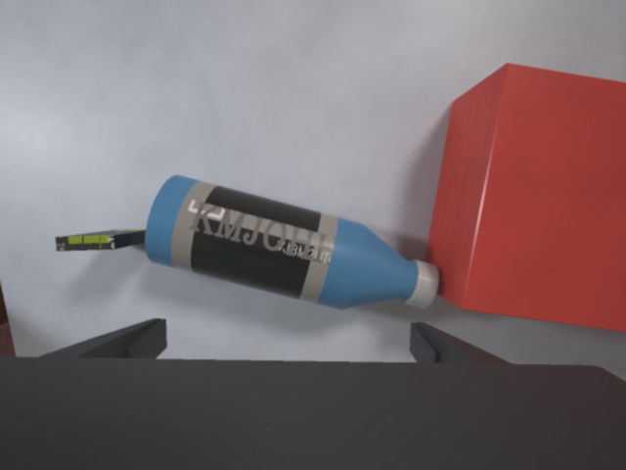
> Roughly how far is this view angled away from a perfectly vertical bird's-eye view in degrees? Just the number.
5
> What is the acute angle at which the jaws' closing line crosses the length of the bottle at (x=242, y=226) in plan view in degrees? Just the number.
14
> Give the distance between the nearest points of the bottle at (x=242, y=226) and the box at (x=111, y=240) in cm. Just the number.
1.4
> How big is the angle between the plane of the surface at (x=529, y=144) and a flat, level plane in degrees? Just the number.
0
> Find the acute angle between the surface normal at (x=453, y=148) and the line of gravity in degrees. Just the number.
90
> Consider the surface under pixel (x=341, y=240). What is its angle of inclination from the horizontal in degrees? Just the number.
36
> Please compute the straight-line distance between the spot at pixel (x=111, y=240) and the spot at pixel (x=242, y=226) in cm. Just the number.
7.1
